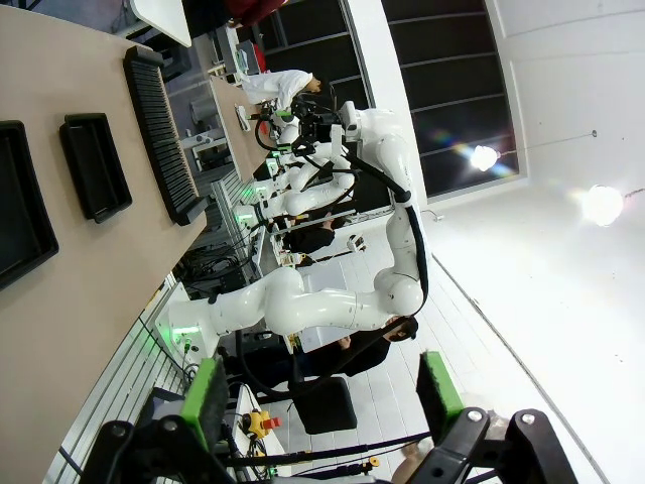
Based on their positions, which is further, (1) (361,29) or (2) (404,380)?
(1) (361,29)

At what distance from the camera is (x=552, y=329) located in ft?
8.070

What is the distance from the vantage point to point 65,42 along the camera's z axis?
0.474m

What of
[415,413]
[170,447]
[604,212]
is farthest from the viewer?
[604,212]

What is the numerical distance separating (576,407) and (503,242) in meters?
2.292

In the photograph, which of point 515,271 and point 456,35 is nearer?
point 515,271

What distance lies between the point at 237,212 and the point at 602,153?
3887 mm

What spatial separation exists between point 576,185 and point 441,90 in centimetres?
227.6

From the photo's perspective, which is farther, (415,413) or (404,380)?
(404,380)

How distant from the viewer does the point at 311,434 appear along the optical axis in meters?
2.322

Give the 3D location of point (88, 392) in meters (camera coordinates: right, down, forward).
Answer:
(-0.333, 0.206, 0.409)

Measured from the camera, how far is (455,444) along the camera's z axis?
0.294ft

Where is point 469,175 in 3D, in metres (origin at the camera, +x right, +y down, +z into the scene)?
(2.191, -1.068, 5.108)

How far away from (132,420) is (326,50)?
4987 mm

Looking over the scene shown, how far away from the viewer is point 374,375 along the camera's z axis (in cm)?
281.0

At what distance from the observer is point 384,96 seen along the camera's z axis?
4.699 meters

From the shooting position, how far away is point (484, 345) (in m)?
2.646

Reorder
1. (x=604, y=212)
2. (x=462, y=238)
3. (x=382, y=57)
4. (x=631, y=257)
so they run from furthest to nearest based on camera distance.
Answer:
(x=382, y=57) → (x=462, y=238) → (x=604, y=212) → (x=631, y=257)

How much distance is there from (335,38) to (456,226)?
3037mm

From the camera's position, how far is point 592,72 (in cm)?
283.6

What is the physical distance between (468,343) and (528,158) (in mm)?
3331

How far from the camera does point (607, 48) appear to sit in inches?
97.30

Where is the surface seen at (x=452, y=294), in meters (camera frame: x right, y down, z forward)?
(1.240, 0.463, 3.343)
